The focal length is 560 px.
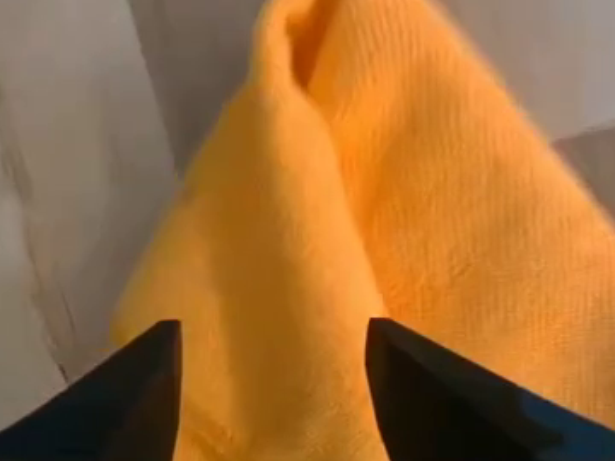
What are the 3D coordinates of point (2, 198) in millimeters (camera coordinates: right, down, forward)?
(-92, -10, 157)

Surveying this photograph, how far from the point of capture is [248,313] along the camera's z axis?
144 mm

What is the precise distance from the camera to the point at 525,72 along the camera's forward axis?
158mm

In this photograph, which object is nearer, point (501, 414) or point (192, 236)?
point (501, 414)

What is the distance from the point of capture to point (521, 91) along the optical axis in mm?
159

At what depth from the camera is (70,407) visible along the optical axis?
6.6 cm

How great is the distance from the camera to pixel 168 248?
15.1 cm

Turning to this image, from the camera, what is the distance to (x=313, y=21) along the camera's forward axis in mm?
145

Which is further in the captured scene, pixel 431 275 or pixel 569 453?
pixel 431 275

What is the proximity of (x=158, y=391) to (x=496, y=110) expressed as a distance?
0.109 meters

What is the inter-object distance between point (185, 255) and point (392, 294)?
5.6 cm

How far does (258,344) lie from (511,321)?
64 mm

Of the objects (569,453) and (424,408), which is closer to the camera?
(569,453)

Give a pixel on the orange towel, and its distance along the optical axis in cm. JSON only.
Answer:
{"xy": [475, 263], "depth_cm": 14.6}

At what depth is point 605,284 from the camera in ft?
0.488

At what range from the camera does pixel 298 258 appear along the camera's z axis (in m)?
0.136

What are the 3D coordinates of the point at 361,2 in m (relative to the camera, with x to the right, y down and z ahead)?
(0.013, -0.056, 0.141)

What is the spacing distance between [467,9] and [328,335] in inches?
3.70
